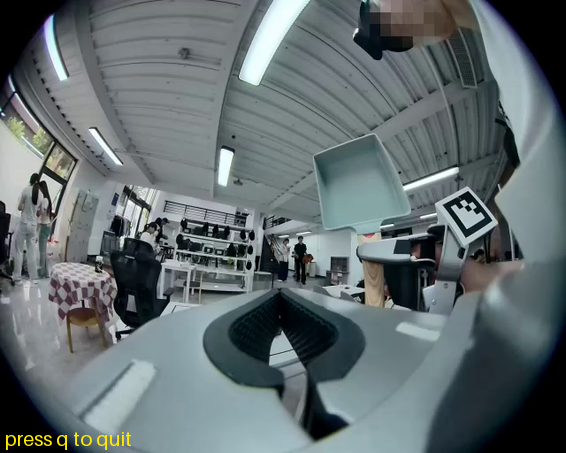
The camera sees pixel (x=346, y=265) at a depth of 484 cm.
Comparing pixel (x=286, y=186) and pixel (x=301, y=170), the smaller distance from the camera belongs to pixel (x=301, y=170).
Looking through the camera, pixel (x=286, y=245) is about 453 cm away.
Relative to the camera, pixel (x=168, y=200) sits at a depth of 625 cm.
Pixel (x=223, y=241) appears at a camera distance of 325 cm.
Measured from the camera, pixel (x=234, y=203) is 408 cm away.
